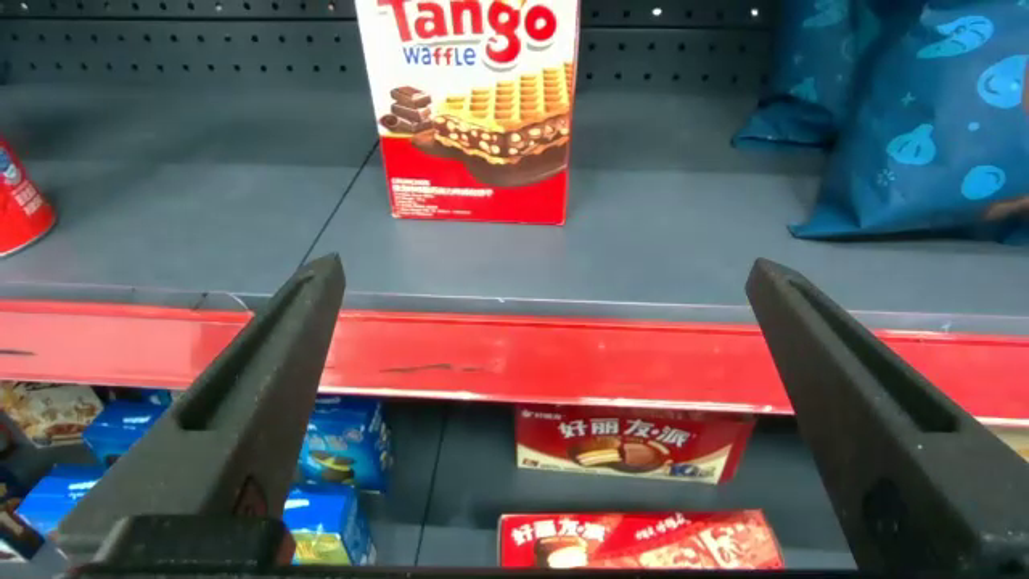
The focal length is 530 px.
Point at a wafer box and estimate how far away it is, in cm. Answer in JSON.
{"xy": [470, 58], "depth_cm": 25.6}
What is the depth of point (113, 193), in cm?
33.7
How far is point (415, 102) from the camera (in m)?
0.271
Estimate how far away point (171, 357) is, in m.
0.259
